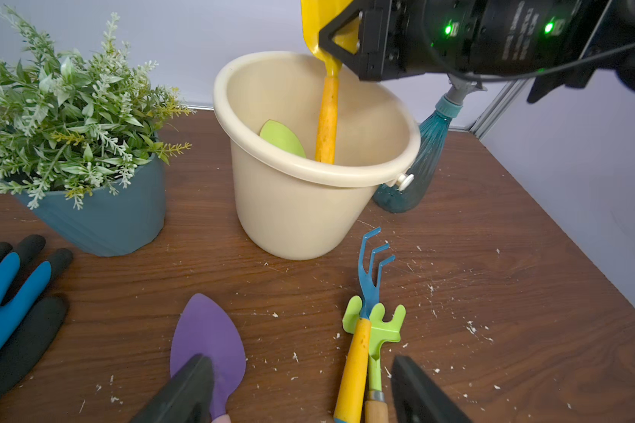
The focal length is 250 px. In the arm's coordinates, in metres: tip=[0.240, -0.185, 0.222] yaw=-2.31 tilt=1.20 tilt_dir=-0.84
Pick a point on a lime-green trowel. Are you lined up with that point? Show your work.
Lime-green trowel: pixel (280, 135)
Spot straight below the gripper: (245, 414)
Offset right in the picture ≈ 0.001 m
Offset up in the picture ≈ 0.282 m
Picture right, in the arm's axes = (cos(yaw), sin(yaw)) = (cos(-2.31), sin(-2.31)) = (-0.674, -0.739)
Picture up, in the arm's axes = (-sin(yaw), cos(yaw)) = (0.739, -0.674)
Move = offset right · picture right + offset up · picture up = 0.001 · (-0.674, -0.739) + 0.282 · (0.739, -0.674) = (0.208, -0.191) m
New position = tip + move = (0.240, -0.185) + (0.208, -0.191) = (0.448, -0.376) m
Distance to move = √(0.208² + (-0.191)²) = 0.282 m
Lined up (within 0.02 m)? 0.282 ≥ 0.02, so no
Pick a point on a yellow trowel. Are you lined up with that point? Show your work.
Yellow trowel: pixel (327, 118)
Spot straight below the gripper: (245, 414)
Offset right in the picture ≈ 0.049 m
Offset up in the picture ≈ 0.250 m
Picture right, in the arm's axes = (cos(yaw), sin(yaw)) = (cos(-2.31), sin(-2.31)) = (-0.674, -0.739)
Picture up, in the arm's axes = (-sin(yaw), cos(yaw)) = (0.739, -0.674)
Move = offset right · picture right + offset up · picture up = 0.049 · (-0.674, -0.739) + 0.250 · (0.739, -0.674) = (0.152, -0.205) m
New position = tip + move = (0.240, -0.185) + (0.152, -0.205) = (0.392, -0.390) m
Distance to move = √(0.152² + (-0.205)²) = 0.255 m
Lined up (within 0.02 m)? 0.255 ≥ 0.02, so no
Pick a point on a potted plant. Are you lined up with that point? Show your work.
Potted plant: pixel (52, 106)
Spot straight below the gripper: (245, 414)
Offset right in the picture ≈ -0.174 m
Offset up in the picture ≈ 0.150 m
Picture right, in the arm's axes = (cos(yaw), sin(yaw)) = (cos(-2.31), sin(-2.31)) = (-0.674, -0.739)
Picture up, in the arm's axes = (-sin(yaw), cos(yaw)) = (0.739, -0.674)
Move = offset right · picture right + offset up · picture up = -0.174 · (-0.674, -0.739) + 0.150 · (0.739, -0.674) = (0.228, 0.027) m
New position = tip + move = (0.240, -0.185) + (0.228, 0.027) = (0.468, -0.158) m
Distance to move = √(0.228² + 0.027²) = 0.230 m
Lined up (within 0.02 m)? 0.230 ≥ 0.02, so no
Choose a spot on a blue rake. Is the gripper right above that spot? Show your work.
Blue rake: pixel (366, 276)
Spot straight below the gripper: (245, 414)
Offset right in the picture ≈ 0.134 m
Offset up in the picture ≈ 0.133 m
Picture right, in the arm's axes = (cos(yaw), sin(yaw)) = (cos(-2.31), sin(-2.31)) = (-0.674, -0.739)
Picture up, in the arm's axes = (-sin(yaw), cos(yaw)) = (0.739, -0.674)
Move = offset right · picture right + offset up · picture up = 0.134 · (-0.674, -0.739) + 0.133 · (0.739, -0.674) = (0.008, -0.189) m
New position = tip + move = (0.240, -0.185) + (0.008, -0.189) = (0.248, -0.374) m
Distance to move = √(0.008² + (-0.189)²) = 0.189 m
Lined up (within 0.02 m)? 0.189 ≥ 0.02, so no
